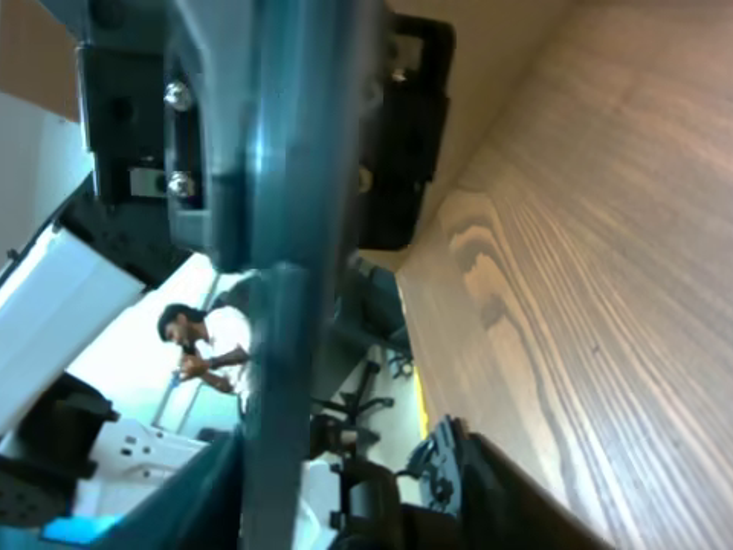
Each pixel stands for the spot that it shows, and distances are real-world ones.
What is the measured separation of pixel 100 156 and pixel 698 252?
1.348ft

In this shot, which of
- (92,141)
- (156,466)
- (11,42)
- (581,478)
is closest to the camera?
(92,141)

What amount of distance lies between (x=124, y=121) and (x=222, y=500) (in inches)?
4.21

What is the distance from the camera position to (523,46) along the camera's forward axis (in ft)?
2.42

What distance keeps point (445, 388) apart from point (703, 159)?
37.7 centimetres

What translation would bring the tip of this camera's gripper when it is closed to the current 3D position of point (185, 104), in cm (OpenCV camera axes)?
(-3.9, -7.4, 1.7)

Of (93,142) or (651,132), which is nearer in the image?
(93,142)

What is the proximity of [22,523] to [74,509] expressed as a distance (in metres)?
0.04

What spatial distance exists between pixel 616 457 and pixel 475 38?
1.957ft

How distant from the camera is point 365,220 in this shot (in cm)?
14.8

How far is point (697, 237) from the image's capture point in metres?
0.39

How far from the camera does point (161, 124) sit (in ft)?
0.45

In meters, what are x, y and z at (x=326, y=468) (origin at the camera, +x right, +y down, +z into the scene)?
(-0.035, 0.168, 0.430)

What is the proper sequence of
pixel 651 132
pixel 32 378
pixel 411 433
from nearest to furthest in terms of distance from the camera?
1. pixel 32 378
2. pixel 651 132
3. pixel 411 433

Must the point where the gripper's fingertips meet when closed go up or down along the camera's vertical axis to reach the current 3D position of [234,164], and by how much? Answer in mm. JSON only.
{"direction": "up", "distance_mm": 50}

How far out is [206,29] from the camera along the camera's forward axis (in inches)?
3.34

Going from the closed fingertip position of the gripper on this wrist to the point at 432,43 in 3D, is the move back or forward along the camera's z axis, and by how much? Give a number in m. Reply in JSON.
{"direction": "forward", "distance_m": 0.046}

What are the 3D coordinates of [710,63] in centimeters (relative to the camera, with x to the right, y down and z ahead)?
(30.3, -18.6, 43.9)

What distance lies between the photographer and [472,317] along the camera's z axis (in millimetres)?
644

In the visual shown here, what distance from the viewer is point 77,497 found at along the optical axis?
34.1 cm

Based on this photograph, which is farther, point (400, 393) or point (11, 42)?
point (400, 393)

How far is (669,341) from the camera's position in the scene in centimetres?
37.8

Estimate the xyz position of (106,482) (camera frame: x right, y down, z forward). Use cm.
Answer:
(-18.6, 14.8, 34.7)

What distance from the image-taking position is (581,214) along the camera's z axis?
52.3 centimetres

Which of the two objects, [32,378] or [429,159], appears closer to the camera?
[429,159]

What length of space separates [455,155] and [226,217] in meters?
0.80

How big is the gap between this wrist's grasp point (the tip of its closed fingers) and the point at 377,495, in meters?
0.37
